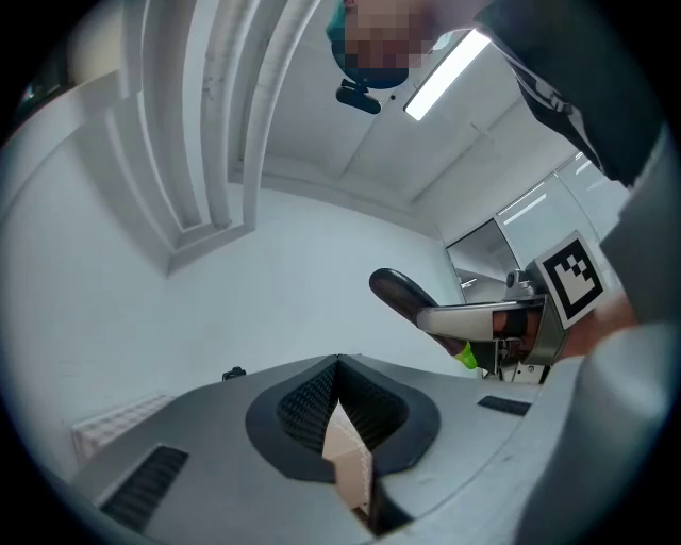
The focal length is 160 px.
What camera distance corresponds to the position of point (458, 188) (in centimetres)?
212.1

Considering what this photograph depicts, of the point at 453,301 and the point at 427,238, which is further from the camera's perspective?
the point at 427,238

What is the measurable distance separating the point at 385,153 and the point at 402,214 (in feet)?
3.316

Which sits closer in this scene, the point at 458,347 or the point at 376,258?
the point at 458,347

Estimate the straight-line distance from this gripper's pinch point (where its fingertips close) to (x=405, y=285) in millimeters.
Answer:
98

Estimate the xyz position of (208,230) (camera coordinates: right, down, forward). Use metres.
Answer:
(-0.942, -0.297, 0.923)

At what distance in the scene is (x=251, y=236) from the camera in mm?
1066

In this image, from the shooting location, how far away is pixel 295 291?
1061mm

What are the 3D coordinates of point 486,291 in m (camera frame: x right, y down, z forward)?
(2.572, 0.331, 2.266)

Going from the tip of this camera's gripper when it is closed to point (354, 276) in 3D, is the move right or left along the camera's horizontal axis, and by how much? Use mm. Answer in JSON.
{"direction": "right", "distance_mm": 104}

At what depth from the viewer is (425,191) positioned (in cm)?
264.2

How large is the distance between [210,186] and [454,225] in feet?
9.933

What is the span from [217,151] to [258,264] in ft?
2.316

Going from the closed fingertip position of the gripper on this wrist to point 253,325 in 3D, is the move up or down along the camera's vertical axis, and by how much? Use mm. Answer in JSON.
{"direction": "down", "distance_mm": 258}

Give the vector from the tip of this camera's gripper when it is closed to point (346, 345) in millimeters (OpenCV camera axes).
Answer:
(25, 458, 955)

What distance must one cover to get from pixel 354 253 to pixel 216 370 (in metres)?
1.333

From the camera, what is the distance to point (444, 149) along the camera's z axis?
6.033ft

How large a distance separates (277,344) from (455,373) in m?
1.974

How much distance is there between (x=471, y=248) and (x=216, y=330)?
340.5 centimetres

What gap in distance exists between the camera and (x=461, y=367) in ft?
5.069

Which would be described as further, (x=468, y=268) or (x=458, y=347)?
(x=468, y=268)

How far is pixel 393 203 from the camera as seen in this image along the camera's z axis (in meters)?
2.515

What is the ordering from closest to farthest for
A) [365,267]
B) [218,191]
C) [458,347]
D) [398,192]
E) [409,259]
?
[458,347]
[218,191]
[365,267]
[409,259]
[398,192]

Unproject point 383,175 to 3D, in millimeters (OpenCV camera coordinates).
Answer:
(672, -1562, 2298)

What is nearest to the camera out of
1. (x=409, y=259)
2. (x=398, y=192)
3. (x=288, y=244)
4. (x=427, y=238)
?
(x=288, y=244)

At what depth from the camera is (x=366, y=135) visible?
169.1 centimetres

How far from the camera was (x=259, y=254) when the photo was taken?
104.1 cm
